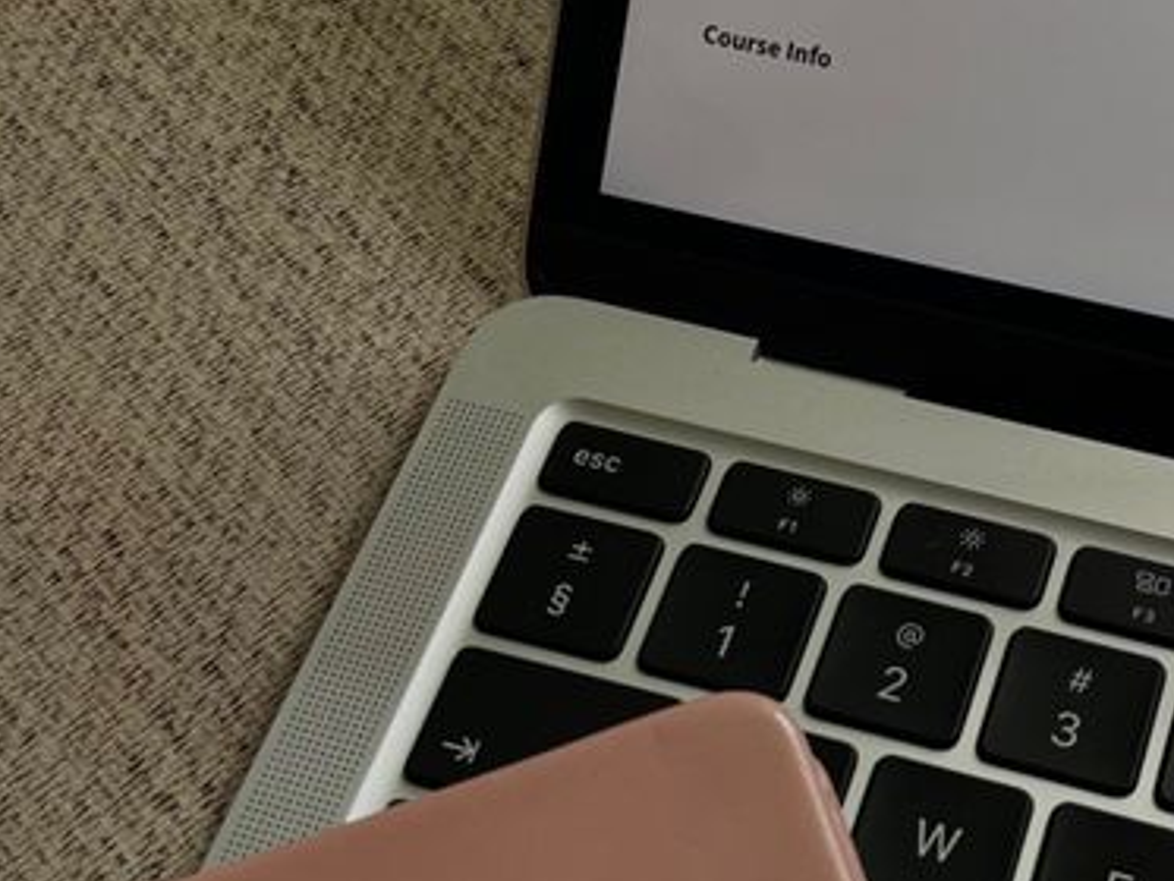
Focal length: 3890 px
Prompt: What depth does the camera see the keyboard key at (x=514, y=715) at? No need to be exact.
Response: 39 centimeters, roughly.

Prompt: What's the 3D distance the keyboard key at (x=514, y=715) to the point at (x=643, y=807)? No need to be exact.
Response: About 4 centimeters apart.

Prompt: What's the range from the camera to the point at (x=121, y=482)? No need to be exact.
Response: It's roughly 42 centimeters from the lens.

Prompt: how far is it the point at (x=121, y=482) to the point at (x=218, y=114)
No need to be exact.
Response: Around 5 centimeters.

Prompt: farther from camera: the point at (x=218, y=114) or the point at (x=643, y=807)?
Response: That's the point at (x=218, y=114).

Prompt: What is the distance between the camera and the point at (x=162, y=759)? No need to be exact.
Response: Roughly 40 centimeters from the viewpoint.

